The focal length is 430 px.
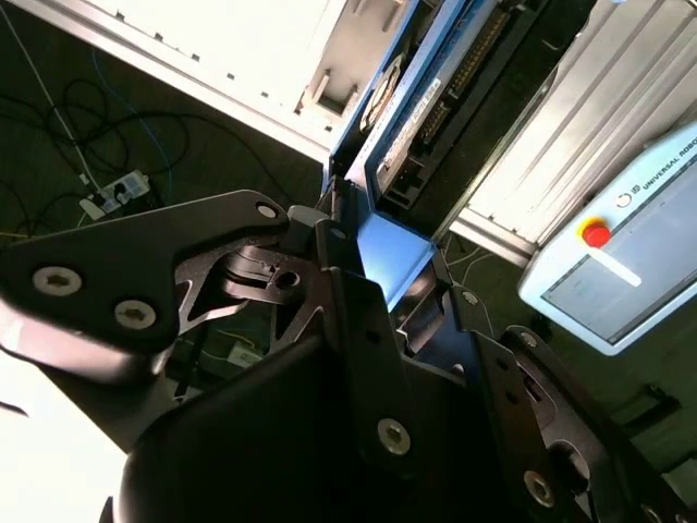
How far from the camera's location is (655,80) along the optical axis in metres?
0.479

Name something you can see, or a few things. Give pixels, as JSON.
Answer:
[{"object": "disk", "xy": [419, 120]}]

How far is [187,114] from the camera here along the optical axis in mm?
1260

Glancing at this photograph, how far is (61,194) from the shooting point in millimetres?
1347

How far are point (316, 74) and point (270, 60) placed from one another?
0.050 m

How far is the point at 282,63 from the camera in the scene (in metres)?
0.457

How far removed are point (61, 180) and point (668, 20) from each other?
59.37 inches

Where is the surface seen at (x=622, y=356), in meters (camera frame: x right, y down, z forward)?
(1.149, 0.406, 1.777)

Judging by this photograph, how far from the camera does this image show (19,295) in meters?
0.061

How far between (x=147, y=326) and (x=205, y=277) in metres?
0.030

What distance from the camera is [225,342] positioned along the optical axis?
5.393ft

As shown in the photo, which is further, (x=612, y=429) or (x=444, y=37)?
(x=444, y=37)

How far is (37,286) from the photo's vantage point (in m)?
0.063

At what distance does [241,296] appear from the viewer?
10.6 cm

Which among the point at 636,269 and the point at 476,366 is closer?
the point at 476,366

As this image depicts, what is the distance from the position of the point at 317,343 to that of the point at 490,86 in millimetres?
81

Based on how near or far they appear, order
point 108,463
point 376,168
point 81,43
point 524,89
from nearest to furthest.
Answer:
point 108,463
point 524,89
point 376,168
point 81,43

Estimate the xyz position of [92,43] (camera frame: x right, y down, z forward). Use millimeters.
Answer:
(-262, -223, 439)
